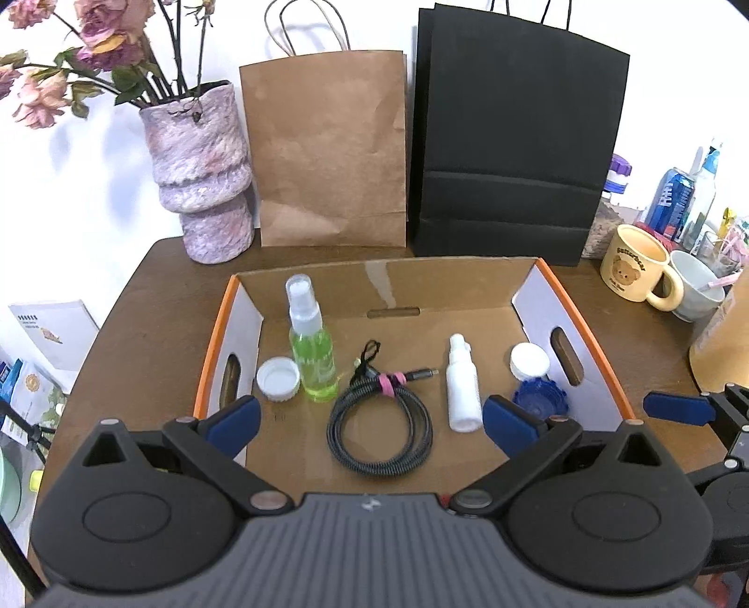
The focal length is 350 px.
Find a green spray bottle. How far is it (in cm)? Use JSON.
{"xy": [310, 338], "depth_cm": 25.3}
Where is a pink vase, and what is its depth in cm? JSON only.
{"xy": [196, 144], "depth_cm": 32.9}
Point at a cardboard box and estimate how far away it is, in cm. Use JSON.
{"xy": [409, 305], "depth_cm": 38.5}
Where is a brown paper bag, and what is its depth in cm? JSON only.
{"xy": [326, 117], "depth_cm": 37.7}
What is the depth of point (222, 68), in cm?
35.9
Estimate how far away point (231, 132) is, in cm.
35.8
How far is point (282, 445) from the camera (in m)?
0.279
